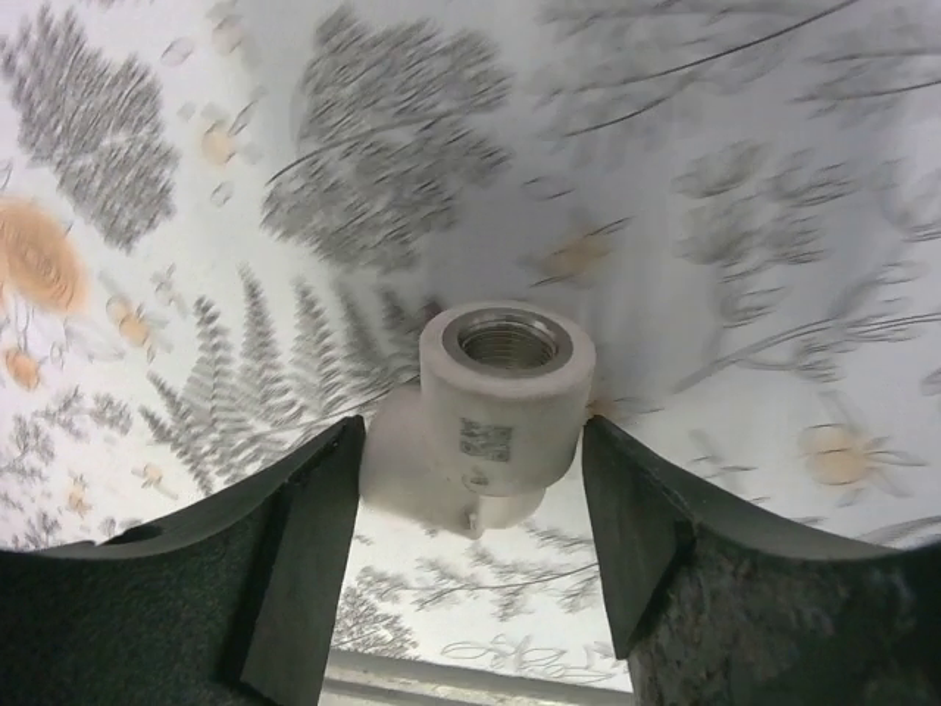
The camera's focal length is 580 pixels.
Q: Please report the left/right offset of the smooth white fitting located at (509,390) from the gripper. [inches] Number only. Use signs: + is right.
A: 0.3
